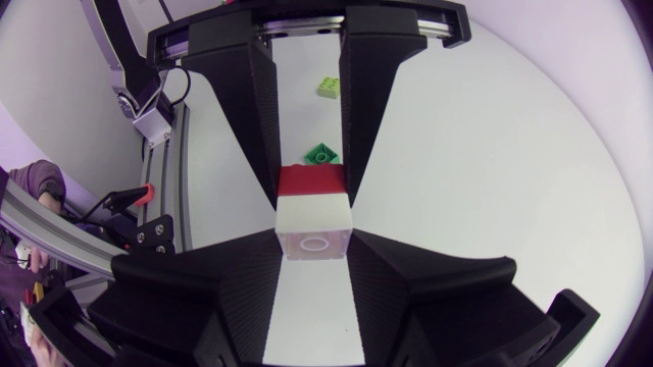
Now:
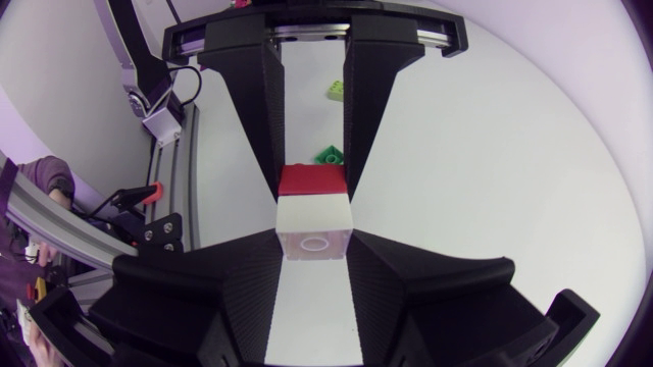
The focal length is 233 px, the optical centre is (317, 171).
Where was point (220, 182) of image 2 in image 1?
[212, 183]
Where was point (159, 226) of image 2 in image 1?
[151, 228]
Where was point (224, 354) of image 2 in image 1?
on the gripper
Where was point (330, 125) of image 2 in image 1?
[322, 123]
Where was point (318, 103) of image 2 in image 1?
[309, 100]
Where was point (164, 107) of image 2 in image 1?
[154, 108]
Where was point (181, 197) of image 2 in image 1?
[172, 198]
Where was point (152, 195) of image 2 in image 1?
[143, 197]
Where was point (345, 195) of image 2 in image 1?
moved
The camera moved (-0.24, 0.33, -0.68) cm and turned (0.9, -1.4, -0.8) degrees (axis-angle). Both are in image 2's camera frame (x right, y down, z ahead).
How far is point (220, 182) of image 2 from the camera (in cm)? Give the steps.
In image 1: (212, 183)
Lens distortion: too large to triangulate
Depth ~ 32.9 cm
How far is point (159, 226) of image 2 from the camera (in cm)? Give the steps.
In image 1: (151, 228)
Lens distortion: too large to triangulate
Depth ~ 24.8 cm
